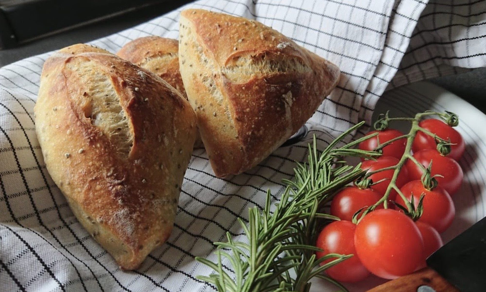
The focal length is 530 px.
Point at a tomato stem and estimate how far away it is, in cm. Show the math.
Position in the image: (404, 156)
Edges: (384, 206), (420, 112)
Apparent size = sqrt((420 - 384)**2 + (206 - 112)**2) = 101 px
True size ~ 5.2 cm
Distance = focal length * true size / apparent size = 530 * 5.2 / 101 = 27.3 cm
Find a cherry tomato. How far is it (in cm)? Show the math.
Position in the image: (388, 243)
Edges: (362, 218), (415, 269)
Apparent size = sqrt((415 - 362)**2 + (269 - 218)**2) = 74 px
True size ~ 3.2 cm
Distance = focal length * true size / apparent size = 530 * 3.2 / 74 = 22.9 cm
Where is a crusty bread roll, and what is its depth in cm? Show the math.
Position in the image: (114, 149)
Edges: (82, 54), (149, 251)
Apparent size = sqrt((149 - 82)**2 + (251 - 54)**2) = 208 px
True size ~ 10.5 cm
Distance = focal length * true size / apparent size = 530 * 10.5 / 208 = 26.8 cm
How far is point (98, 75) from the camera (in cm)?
28.1
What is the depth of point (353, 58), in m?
0.35
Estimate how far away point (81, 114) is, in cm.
26.6
